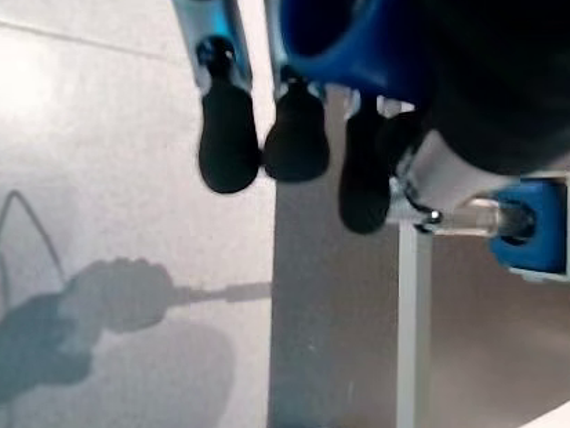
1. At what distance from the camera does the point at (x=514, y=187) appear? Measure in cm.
approximately 25.6 cm
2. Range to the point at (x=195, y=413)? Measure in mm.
approximately 566 mm
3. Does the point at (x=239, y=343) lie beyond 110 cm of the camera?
no
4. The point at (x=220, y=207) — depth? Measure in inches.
approximately 23.6 in
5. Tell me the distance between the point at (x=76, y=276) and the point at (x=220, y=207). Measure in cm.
approximately 18.1 cm
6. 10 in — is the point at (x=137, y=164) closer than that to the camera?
no
